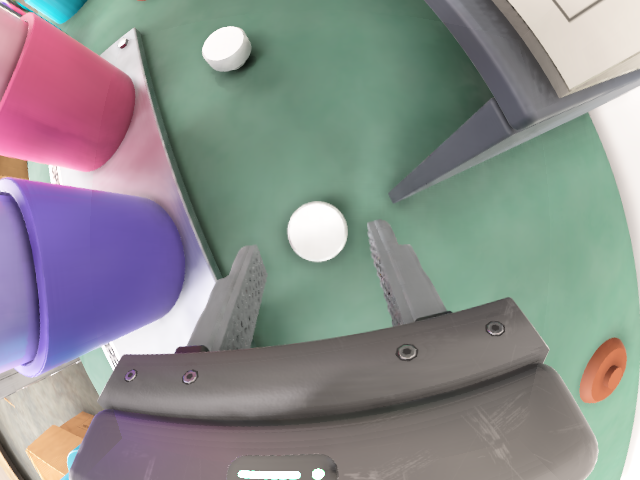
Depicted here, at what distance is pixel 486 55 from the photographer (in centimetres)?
3.7

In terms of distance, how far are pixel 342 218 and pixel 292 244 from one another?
0.104 ft

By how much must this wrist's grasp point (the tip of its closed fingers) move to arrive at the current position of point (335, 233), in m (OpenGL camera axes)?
(0.011, 0.009, -0.010)

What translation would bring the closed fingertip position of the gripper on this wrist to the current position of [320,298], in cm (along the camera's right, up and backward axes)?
(0.3, -3.3, -3.8)

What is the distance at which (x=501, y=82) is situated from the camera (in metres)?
0.04

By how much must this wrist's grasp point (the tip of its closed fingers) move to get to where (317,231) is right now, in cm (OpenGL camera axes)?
(0.1, 1.0, -1.0)

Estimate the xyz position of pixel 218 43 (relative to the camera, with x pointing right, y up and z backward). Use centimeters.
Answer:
(-7.1, 13.8, -16.5)

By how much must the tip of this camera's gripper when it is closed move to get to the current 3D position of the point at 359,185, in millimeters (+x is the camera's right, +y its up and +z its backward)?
(28, 40, -33)

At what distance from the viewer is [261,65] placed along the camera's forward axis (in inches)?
7.45

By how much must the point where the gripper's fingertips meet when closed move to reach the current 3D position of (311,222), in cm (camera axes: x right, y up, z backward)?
(-0.2, 1.5, -1.1)

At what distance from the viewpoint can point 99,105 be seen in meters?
0.15

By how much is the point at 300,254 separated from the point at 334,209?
0.03 metres

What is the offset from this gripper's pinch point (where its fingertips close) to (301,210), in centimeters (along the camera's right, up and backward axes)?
(-0.8, 2.2, -1.1)

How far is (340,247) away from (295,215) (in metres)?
0.03

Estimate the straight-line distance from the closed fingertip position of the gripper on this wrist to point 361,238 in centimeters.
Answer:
4.5

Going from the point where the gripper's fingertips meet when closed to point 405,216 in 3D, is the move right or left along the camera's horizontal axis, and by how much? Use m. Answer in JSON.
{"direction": "right", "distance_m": 0.058}

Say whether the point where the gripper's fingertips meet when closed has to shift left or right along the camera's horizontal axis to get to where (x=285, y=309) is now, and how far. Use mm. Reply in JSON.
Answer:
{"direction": "left", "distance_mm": 21}

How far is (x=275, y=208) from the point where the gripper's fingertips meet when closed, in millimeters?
54

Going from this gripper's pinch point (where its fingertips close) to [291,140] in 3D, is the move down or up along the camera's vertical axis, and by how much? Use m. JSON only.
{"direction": "up", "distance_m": 0.072}

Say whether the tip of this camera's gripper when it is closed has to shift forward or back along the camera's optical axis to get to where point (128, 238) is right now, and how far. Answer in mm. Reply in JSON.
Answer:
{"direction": "back", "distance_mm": 22}
